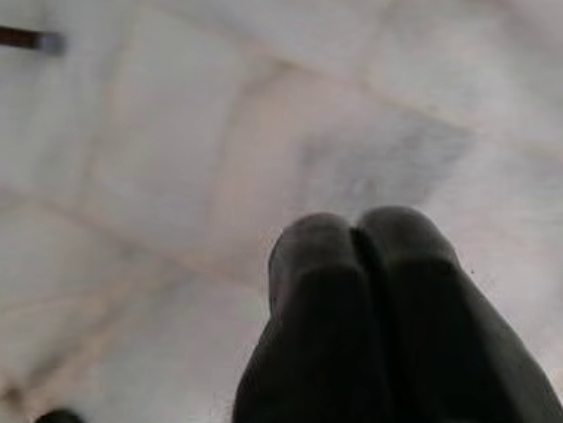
**Question:** From the camera, how far is the surface at (408,88)?
[a] 101.6 cm [b] 64.8 cm
**Answer:** b

**Question:** Estimate depth: the surface at (225,42).
[a] 132.0 cm [b] 67.2 cm
**Answer:** b

**Question:** Which of the surface at (398,182) and the surface at (337,227) is at the greater distance from the camera?
[a] the surface at (398,182) [b] the surface at (337,227)
**Answer:** a

**Question:** Work out how far the surface at (398,182) is from the surface at (225,42).
[a] 49.5 cm [b] 99.2 cm [c] 24.6 cm
**Answer:** c

**Question:** What's the distance to the surface at (314,156) from the camera position?
[a] 40.9 cm [b] 25.7 cm [c] 65.1 cm [d] 16.2 cm
**Answer:** c

**Question:** Depth to the surface at (485,98), please.
[a] 63.9 cm [b] 120.5 cm [c] 33.9 cm
**Answer:** a

**Question:** Could you check if the surface at (516,117) is closer to the camera than 100 cm?
[a] No [b] Yes
**Answer:** b

**Question:** How far is it from the surface at (408,88) over to the surface at (485,98)?
[a] 5.8 cm [b] 8.2 cm
**Answer:** b

